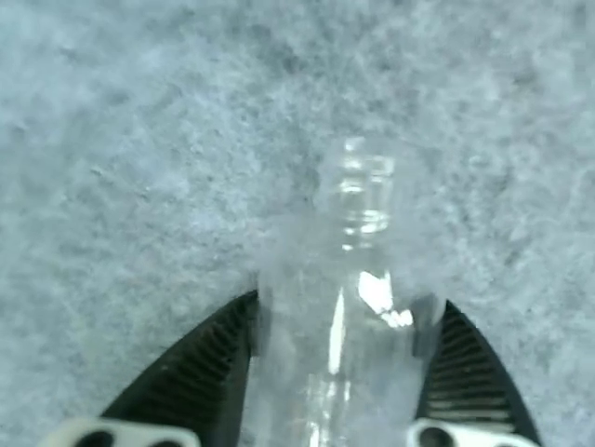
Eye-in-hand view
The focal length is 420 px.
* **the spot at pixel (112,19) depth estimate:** 3.7 in.
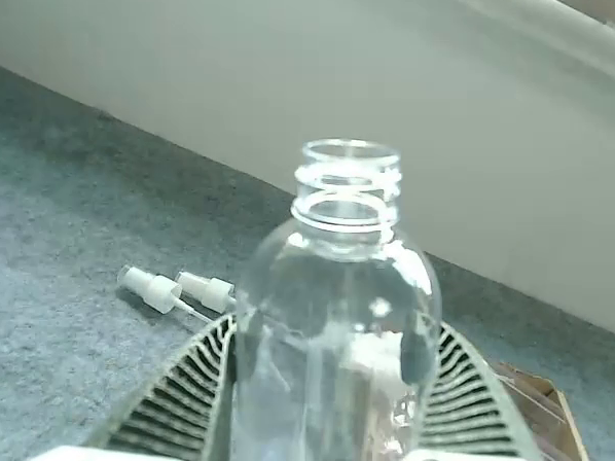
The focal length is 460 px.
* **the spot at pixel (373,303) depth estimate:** 3.9 in.
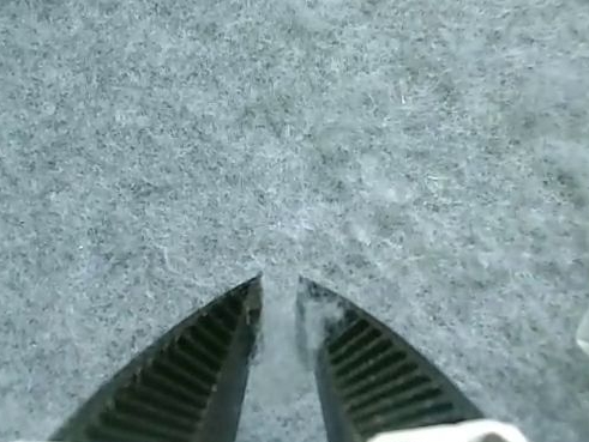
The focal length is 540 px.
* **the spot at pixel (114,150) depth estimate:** 7.1 in.
